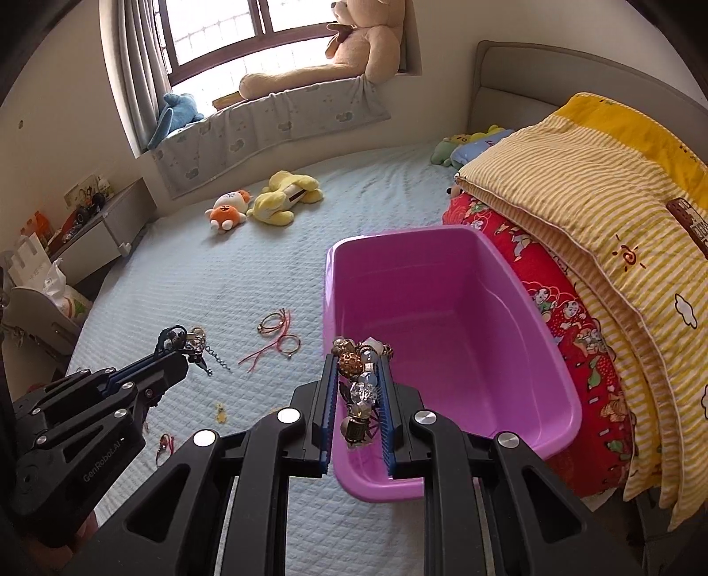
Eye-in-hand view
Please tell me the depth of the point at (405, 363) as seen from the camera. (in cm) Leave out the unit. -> 46.3
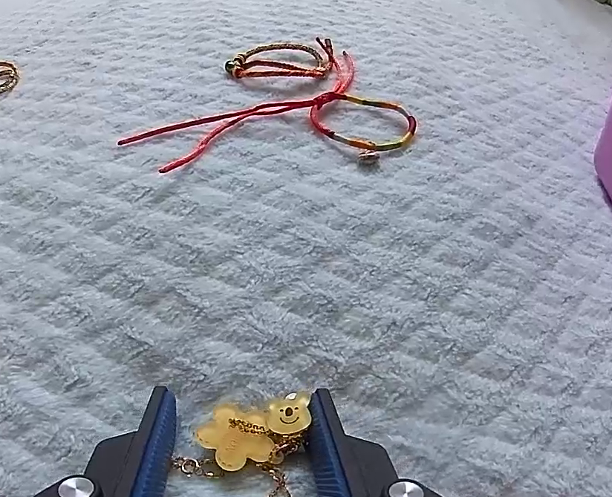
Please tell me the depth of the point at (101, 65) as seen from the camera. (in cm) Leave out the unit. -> 25.2
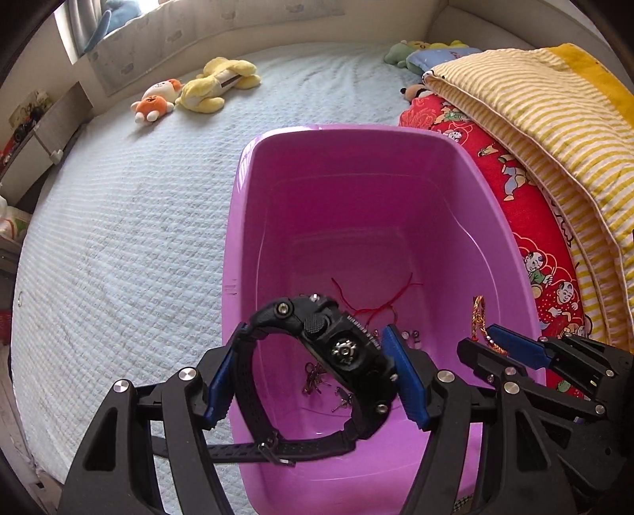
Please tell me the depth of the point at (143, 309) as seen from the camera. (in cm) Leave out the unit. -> 32.7
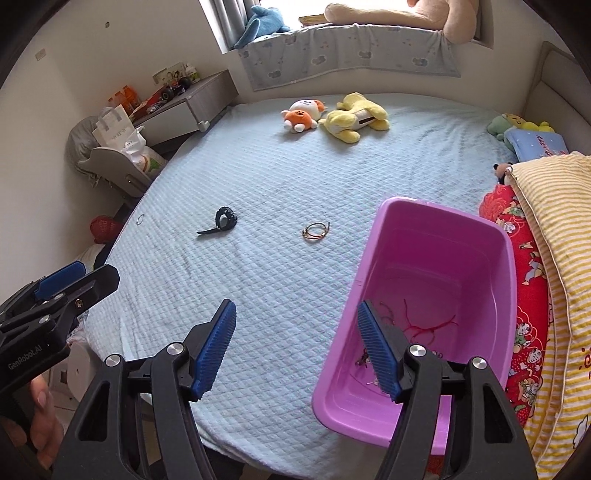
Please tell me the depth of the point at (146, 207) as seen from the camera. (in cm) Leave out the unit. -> 82.9
